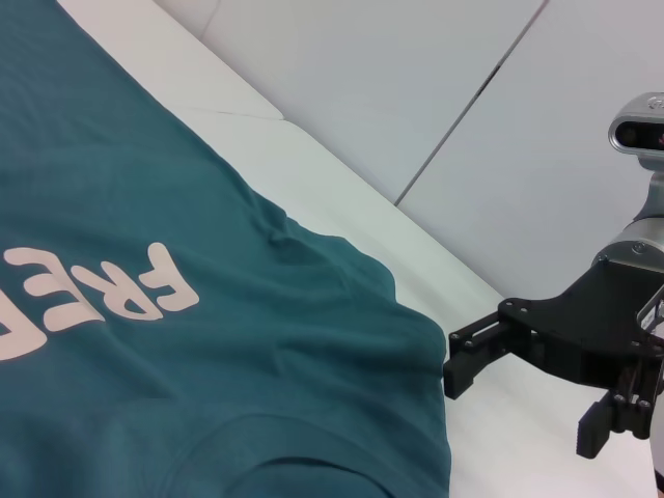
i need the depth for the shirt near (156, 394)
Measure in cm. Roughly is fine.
The shirt near (156, 394) sits 30 centimeters from the camera.
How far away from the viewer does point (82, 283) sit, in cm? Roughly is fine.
Point (82, 283) has a depth from the camera of 34 centimeters.
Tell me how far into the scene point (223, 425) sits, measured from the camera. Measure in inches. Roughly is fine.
The distance between the lens and point (223, 425) is 12 inches.
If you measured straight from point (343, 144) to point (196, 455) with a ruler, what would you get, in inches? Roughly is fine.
The distance from point (343, 144) to point (196, 455) is 25 inches.
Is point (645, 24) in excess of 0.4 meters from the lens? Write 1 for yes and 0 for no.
1
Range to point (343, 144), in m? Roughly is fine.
Point (343, 144) has a depth from the camera of 0.88 meters.
